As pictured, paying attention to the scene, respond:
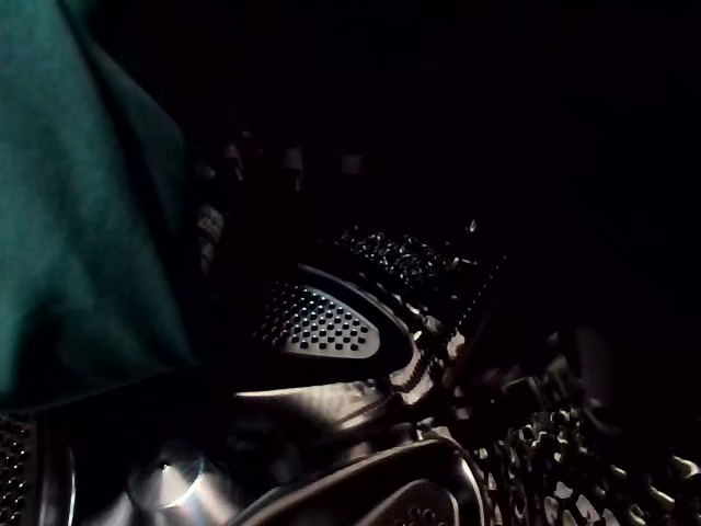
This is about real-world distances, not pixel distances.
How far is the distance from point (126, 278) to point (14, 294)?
0.024 m

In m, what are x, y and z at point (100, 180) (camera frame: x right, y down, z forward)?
(-0.069, -0.025, 0.089)

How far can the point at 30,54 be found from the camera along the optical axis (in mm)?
77

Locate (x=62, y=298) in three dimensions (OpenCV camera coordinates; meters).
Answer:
(-0.081, 0.007, 0.091)

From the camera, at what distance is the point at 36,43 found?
77 mm

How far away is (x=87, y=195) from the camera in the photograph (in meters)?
0.088

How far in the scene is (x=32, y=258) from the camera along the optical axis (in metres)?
0.085

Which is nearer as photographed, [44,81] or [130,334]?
[44,81]

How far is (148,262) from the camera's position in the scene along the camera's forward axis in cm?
9.9

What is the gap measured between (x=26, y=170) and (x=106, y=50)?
0.125ft

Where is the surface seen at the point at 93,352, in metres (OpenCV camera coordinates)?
(-0.081, 0.024, 0.101)

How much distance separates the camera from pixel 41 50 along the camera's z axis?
0.078 m

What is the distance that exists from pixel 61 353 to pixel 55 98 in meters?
0.070

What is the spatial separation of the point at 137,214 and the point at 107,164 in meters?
0.014

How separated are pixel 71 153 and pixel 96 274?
0.032 m

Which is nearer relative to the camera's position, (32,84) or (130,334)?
(32,84)

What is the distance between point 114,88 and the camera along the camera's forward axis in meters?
0.089

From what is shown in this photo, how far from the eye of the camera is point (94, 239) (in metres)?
0.091

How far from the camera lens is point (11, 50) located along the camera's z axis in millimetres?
75

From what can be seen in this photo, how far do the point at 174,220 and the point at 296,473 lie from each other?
11.5 cm
